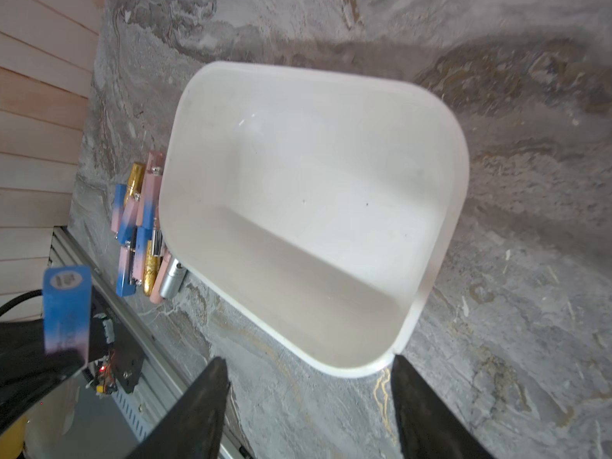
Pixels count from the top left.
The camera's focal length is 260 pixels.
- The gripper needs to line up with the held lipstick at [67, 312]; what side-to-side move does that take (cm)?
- Something like 13.7 cm to the left.
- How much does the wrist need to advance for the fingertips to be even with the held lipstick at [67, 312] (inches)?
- 1.8 in from the fingertips.
